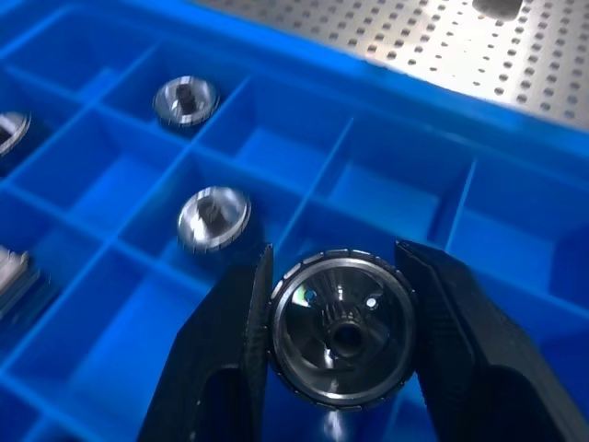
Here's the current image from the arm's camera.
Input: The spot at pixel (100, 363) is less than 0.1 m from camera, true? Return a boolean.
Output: false
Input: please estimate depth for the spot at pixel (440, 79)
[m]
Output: 0.249
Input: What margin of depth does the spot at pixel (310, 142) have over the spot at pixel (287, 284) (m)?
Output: 0.110
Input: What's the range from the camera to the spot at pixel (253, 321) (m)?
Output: 0.068
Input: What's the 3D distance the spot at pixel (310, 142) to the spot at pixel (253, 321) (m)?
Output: 0.139
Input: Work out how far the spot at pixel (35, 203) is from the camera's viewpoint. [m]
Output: 0.148
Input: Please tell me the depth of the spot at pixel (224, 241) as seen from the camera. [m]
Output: 0.149
